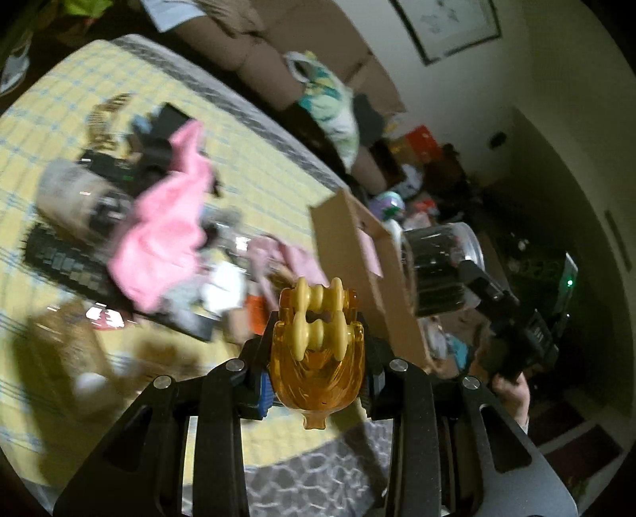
Which is more close to camera, the spot at x=286, y=310 or the spot at x=276, y=432?
A: the spot at x=276, y=432
B: the spot at x=286, y=310
B
How far does the spot at x=108, y=214 lie from the point of view of this shot?
A: 0.054 m
B: 0.117 m
B
distance camera the spot at x=330, y=130
A: 1.458 m
B: 1.011 m
C: 2.102 m
D: 3.030 m
B
Which is farther from the spot the photo was taken from, the spot at x=417, y=204 or the spot at x=333, y=146?
A: the spot at x=417, y=204
B: the spot at x=333, y=146
B
